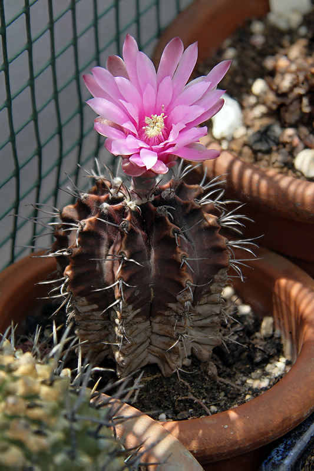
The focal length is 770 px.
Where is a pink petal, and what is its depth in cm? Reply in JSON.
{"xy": [184, 68], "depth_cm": 23.0}
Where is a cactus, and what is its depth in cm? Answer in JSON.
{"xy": [147, 222], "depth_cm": 23.6}
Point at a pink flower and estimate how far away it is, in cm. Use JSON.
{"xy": [154, 106], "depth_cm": 23.0}
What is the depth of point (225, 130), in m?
0.338
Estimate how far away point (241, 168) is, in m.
0.297
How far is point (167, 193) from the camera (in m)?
0.239
